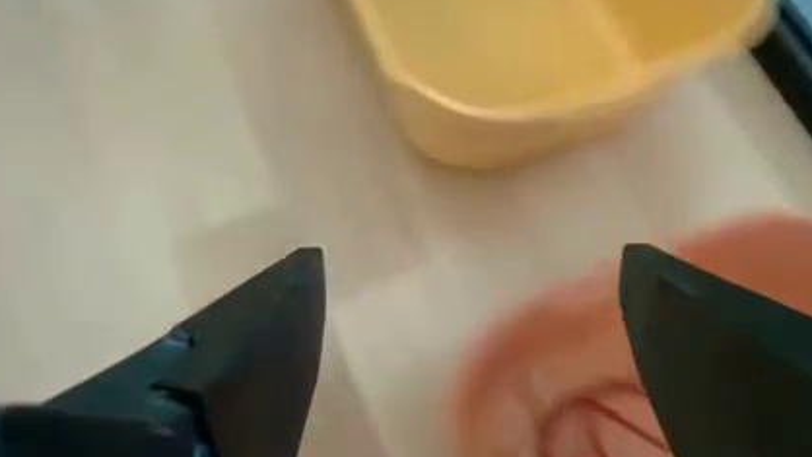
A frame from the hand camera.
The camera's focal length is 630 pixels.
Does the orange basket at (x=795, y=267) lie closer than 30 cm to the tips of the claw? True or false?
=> True
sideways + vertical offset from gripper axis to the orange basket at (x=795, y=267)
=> Right by 11.7 cm and down by 4.7 cm
